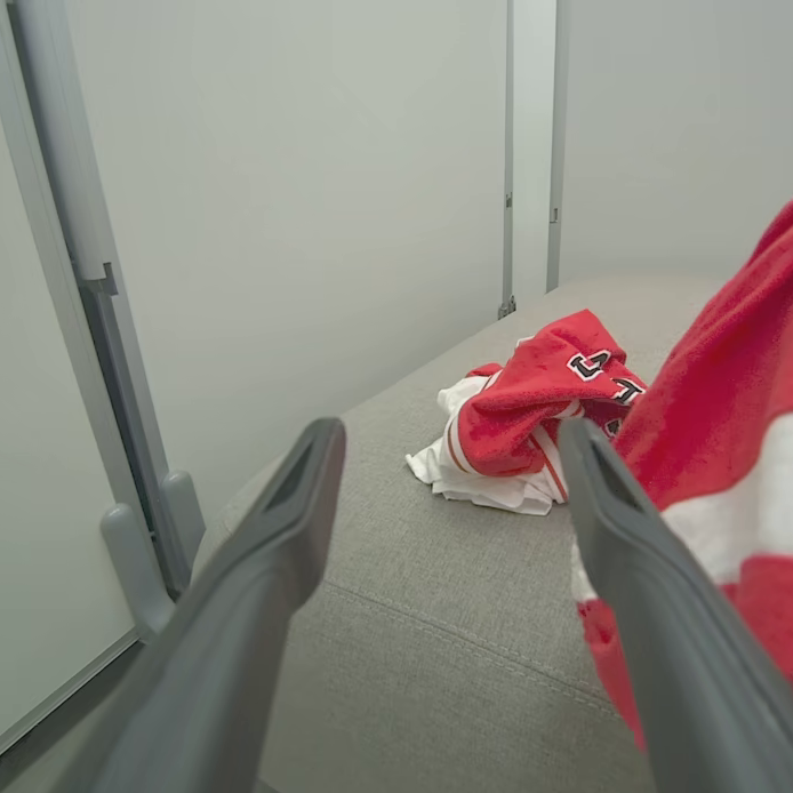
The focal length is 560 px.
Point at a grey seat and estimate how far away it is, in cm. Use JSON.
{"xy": [447, 721], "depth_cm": 32.1}
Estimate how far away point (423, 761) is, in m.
0.336
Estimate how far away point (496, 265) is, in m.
1.437
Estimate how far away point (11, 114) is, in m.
0.473
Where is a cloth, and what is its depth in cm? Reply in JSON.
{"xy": [493, 464], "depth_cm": 36.5}
